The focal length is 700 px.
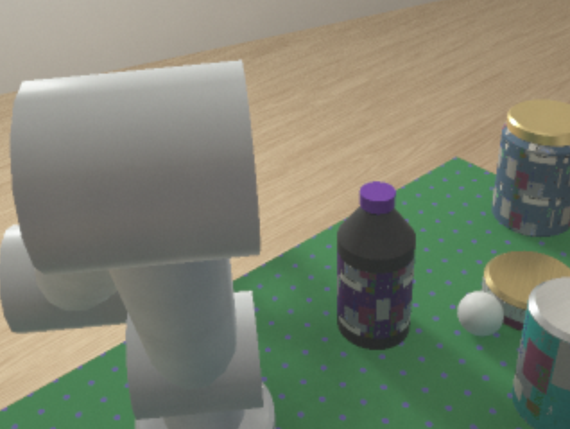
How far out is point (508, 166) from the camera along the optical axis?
0.77m

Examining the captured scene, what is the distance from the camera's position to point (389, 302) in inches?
25.03

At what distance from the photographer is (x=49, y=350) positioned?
1.81m

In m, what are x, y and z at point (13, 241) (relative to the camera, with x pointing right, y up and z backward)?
(-0.206, -0.020, -0.520)

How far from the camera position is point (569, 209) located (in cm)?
77.4

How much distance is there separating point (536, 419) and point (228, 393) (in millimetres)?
252

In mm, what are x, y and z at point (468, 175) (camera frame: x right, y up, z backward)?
(228, 51, -899)

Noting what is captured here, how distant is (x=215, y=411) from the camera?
51.7 cm

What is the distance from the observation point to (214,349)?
444 mm

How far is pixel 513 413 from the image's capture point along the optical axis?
2.003ft

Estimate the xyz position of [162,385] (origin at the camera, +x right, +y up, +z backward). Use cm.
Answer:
(-8.6, -11.7, -49.3)

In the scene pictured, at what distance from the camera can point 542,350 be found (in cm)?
55.0

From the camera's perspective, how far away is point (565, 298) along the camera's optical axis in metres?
0.56
